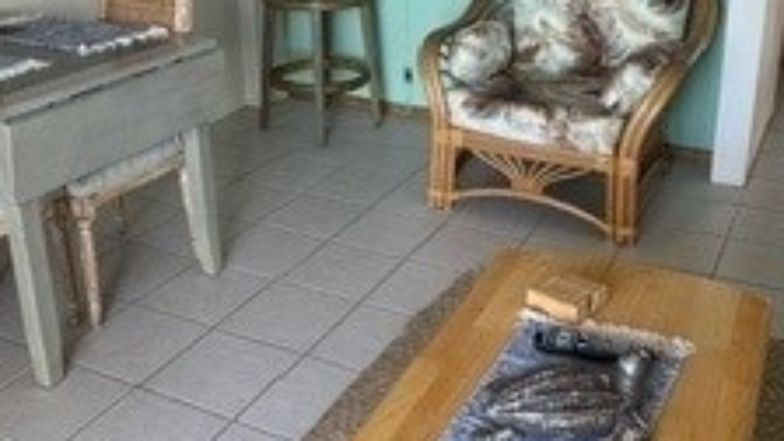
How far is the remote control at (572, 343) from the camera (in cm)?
165.7
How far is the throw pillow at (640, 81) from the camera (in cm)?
304.7
